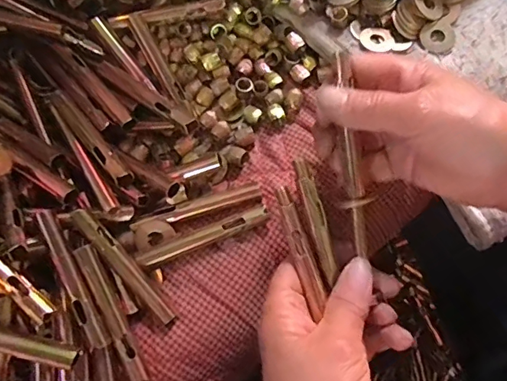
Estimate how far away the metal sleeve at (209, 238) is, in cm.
28.9
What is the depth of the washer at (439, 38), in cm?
33.3
